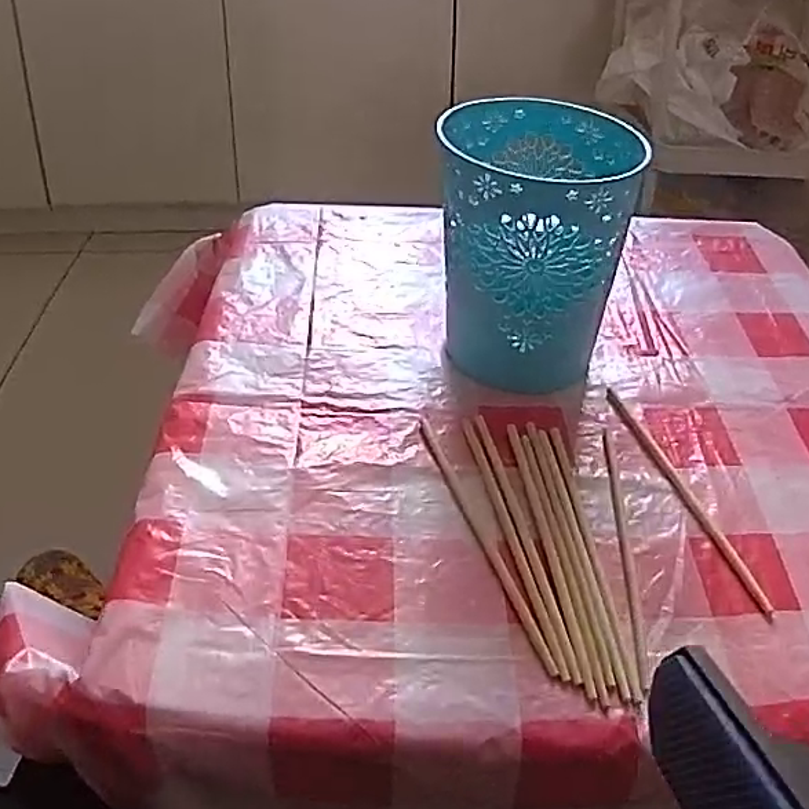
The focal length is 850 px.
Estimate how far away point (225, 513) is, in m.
0.461
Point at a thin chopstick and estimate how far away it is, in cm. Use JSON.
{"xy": [626, 412], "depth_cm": 51.9}
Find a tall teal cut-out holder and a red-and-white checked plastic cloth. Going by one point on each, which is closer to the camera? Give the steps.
Tall teal cut-out holder: pixel (542, 276), depth: about 47.5 cm
Red-and-white checked plastic cloth: pixel (305, 674), depth: about 37.9 cm
Comparison: 37.9 < 47.5
Closer to the camera: red-and-white checked plastic cloth
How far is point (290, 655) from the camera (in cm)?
38.8
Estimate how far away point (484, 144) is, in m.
0.535
